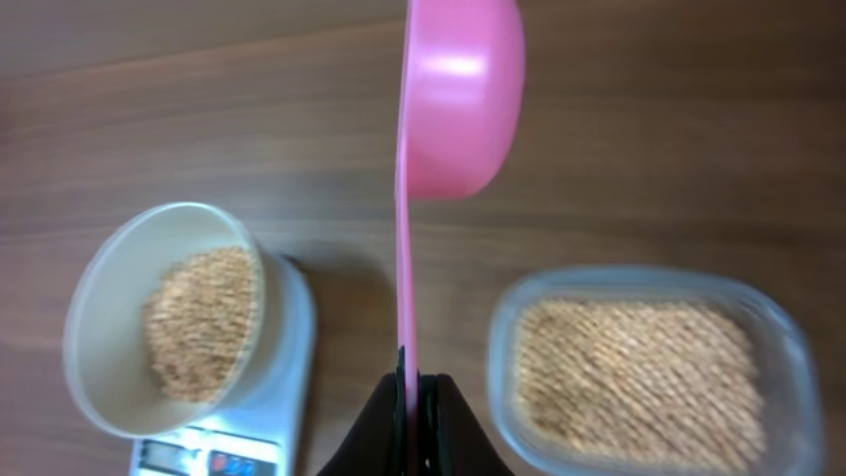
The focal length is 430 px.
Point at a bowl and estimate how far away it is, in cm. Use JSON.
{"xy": [177, 230], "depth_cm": 35.0}
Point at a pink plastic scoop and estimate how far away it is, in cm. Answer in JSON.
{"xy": [465, 48], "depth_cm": 10.5}
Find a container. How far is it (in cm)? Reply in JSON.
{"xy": [795, 455], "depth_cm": 20.8}
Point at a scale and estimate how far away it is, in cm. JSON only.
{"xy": [239, 442], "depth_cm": 34.3}
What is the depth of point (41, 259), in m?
0.50
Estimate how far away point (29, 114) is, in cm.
60.3
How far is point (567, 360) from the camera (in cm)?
28.3
